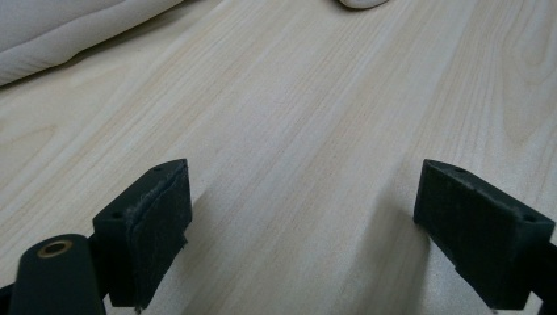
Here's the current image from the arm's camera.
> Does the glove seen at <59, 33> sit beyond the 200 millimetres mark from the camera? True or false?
false
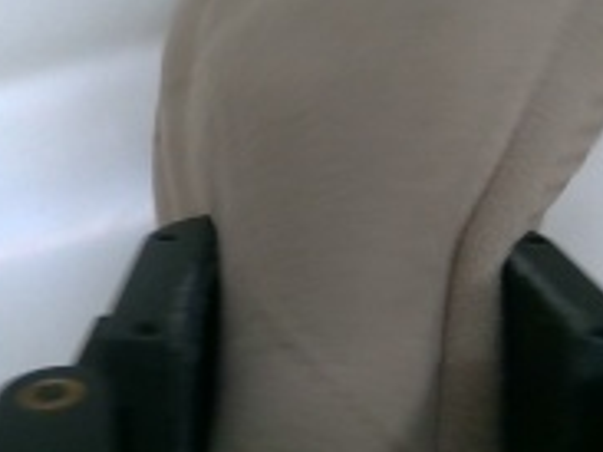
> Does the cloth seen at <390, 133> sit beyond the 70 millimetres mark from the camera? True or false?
true
